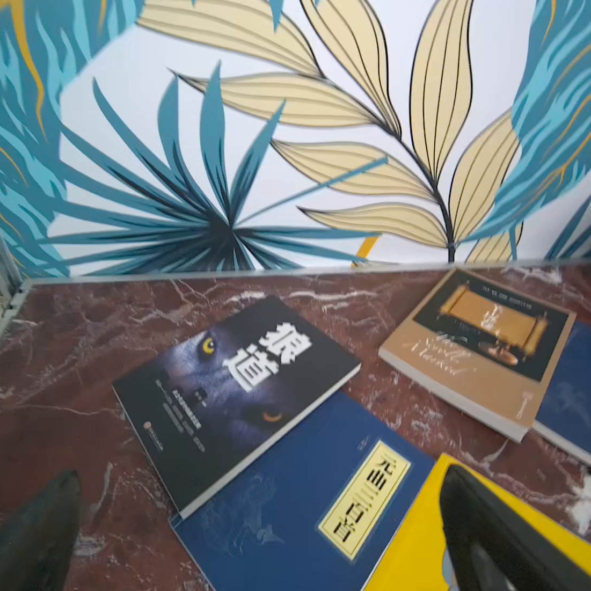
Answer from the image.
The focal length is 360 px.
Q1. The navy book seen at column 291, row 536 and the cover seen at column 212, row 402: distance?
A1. 12.1 centimetres

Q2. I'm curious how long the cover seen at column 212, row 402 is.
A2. 20.7 centimetres

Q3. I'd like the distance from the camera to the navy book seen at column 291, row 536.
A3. 26.8 centimetres

